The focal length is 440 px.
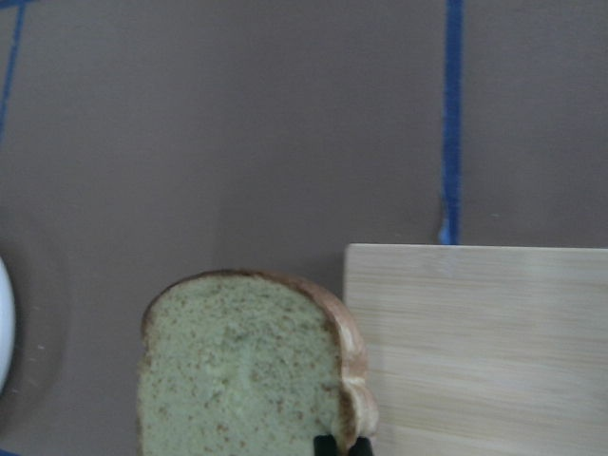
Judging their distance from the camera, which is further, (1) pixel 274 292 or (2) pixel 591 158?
(2) pixel 591 158

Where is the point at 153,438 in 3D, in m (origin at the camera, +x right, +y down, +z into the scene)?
(-0.065, 0.090, 0.187)

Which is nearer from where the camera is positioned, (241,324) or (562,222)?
(241,324)

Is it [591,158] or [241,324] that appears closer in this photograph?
[241,324]

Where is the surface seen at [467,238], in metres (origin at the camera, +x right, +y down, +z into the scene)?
(0.090, 0.007, 0.244)

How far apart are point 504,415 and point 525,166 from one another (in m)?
0.13

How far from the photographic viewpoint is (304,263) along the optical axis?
0.28 m

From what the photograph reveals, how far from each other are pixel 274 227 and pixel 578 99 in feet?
0.62

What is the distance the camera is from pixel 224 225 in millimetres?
303

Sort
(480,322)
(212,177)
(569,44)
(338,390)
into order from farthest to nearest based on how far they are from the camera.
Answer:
1. (212,177)
2. (569,44)
3. (480,322)
4. (338,390)

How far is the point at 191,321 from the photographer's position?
17.8 cm

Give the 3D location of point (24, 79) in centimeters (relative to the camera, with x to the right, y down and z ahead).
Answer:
(-26.1, -13.7, 40.7)

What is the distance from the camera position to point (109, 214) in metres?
0.34

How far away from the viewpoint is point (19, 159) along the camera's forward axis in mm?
391

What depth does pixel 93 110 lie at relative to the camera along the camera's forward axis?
367 millimetres

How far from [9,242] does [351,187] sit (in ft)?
1.00

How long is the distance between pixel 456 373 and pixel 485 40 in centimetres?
19.1

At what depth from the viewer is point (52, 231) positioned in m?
0.36

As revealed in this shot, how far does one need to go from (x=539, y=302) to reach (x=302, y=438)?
13.2cm

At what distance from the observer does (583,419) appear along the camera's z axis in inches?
7.74

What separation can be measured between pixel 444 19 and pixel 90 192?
28.9cm

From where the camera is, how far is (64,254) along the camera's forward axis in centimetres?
35.2

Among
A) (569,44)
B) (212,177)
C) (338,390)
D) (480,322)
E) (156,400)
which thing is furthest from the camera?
(212,177)
